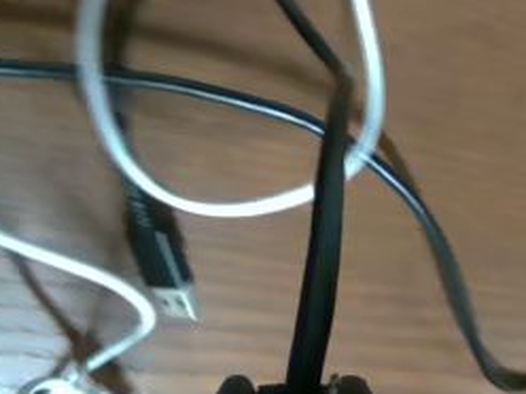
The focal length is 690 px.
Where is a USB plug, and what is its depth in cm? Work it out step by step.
Position in the image: (168, 276)
Edges: (138, 192), (181, 319)
Apparent size = √((181 - 138)² + (319 - 192)²) = 134 px
Real size ≈ 4.4 cm
Depth = focal length · real size / apparent size = 690 · 4.4 / 134 = 22.7 cm
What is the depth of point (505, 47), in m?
0.263
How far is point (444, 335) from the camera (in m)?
0.273
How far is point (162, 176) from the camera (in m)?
0.211
